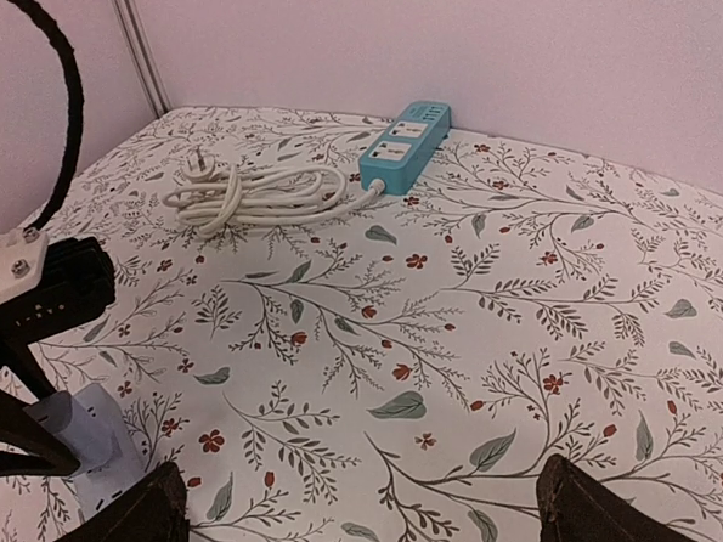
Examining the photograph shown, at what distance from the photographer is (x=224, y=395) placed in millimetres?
260

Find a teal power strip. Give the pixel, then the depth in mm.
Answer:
(404, 142), 405 mm

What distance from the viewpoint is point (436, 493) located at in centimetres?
19.8

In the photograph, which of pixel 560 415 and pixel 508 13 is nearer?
pixel 560 415

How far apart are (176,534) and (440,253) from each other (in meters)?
0.281

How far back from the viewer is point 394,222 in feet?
1.192

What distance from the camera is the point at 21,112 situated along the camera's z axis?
0.488 m

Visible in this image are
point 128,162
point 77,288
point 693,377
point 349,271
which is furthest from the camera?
point 128,162

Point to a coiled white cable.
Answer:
[259,192]

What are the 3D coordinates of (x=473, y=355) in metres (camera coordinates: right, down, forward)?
(0.072, 0.054, 0.258)

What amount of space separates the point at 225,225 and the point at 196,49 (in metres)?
0.413

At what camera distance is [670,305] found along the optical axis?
25.5cm

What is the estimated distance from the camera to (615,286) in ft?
0.910

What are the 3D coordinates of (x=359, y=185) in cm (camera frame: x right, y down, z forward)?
(-0.2, -8.7, 41.4)

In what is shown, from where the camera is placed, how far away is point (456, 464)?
0.209m

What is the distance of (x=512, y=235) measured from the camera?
33.2 cm

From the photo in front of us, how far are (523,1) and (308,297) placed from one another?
0.354 meters

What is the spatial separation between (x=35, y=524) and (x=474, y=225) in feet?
1.389

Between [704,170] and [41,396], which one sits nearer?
[41,396]
